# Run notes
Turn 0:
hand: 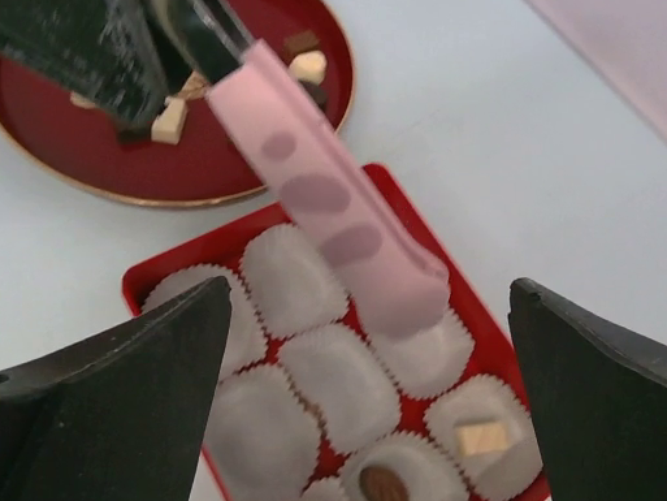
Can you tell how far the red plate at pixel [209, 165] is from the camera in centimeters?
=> ~41.7 cm.
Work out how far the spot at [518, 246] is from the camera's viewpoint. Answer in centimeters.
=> ~44.2 cm.
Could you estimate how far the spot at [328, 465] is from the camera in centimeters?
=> ~33.0 cm.
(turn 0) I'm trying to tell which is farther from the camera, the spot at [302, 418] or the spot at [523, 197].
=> The spot at [523, 197].
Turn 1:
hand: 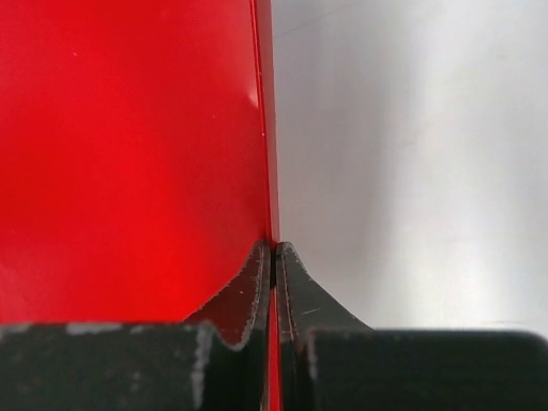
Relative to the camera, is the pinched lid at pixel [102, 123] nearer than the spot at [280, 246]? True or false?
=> False.
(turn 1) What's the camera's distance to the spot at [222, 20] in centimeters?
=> ~14.1 cm.
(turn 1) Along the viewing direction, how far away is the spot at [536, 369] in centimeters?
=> ~3.1 cm.
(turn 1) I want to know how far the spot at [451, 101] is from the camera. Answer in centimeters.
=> ~26.3 cm.
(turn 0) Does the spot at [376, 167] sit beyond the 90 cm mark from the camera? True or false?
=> False.
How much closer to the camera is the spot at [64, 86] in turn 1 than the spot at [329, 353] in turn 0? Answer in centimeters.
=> 19.8 cm.
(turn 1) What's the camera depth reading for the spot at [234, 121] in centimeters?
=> ~15.2 cm.
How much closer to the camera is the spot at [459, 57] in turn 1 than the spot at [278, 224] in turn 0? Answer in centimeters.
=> 12.7 cm.
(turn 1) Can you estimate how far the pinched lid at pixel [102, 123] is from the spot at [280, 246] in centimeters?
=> ~9.0 cm.
